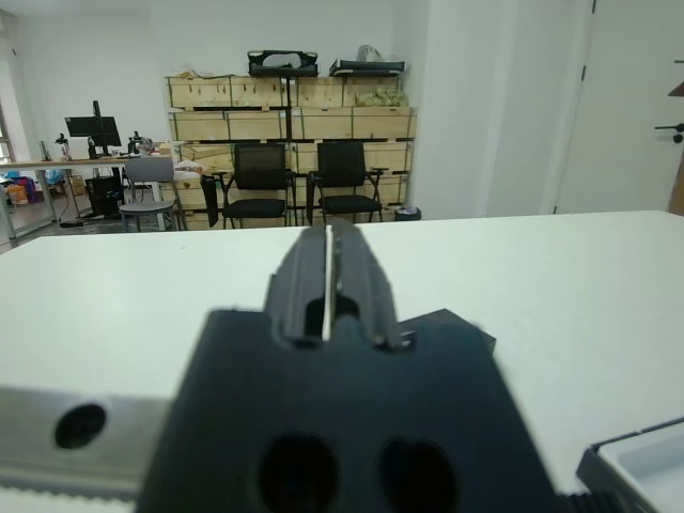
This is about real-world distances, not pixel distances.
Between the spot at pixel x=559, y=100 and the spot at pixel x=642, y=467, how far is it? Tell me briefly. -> ~2.86 m
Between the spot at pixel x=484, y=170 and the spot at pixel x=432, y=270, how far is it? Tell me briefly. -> ~2.48 m
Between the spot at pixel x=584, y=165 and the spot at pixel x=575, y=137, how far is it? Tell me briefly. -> ~0.22 m
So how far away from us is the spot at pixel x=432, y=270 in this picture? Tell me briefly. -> Its depth is about 0.44 m.
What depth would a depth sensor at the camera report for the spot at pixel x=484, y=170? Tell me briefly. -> It's roughly 2.52 m from the lens.
